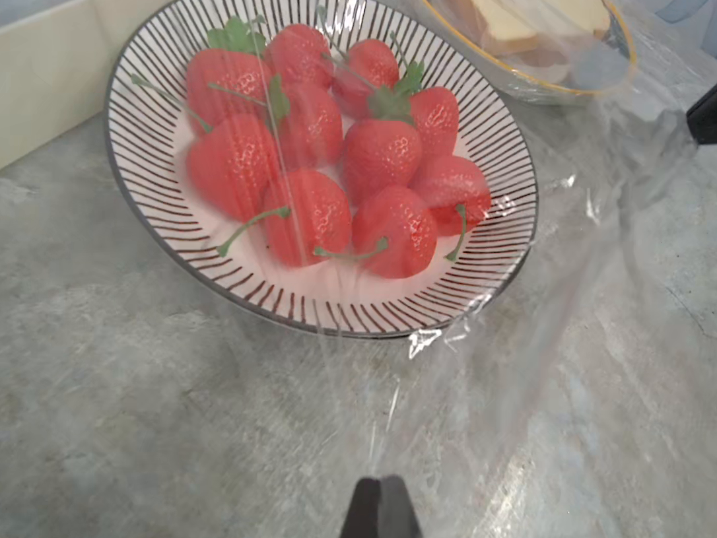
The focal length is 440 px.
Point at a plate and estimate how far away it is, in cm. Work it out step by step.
Pixel: (326, 297)
Opposite edges: (119, 57), (523, 259)
Apparent size = √((523 - 119)² + (259 - 57)²) = 452 px
True size ≈ 19.8 cm
Distance = focal length · true size / apparent size = 440 · 19.8 / 452 = 19.3 cm
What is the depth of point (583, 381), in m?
0.228
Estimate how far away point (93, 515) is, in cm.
14.2
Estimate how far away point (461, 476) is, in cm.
18.5
